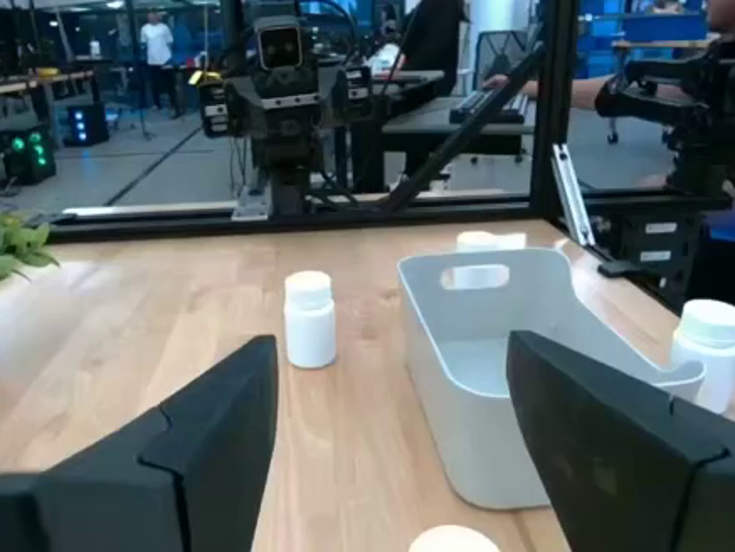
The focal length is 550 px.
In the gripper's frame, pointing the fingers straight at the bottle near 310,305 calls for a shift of 33 mm left and 124 mm down.
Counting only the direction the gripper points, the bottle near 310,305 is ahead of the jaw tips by 284 mm.
